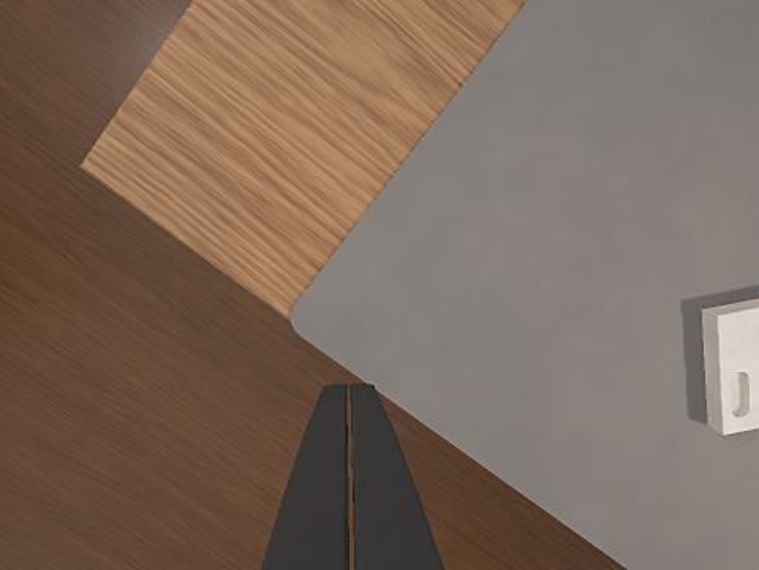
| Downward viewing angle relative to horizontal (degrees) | 77 |
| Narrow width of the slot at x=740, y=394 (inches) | 0.4 |
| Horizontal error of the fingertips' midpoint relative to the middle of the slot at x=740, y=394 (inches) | 9.8 |
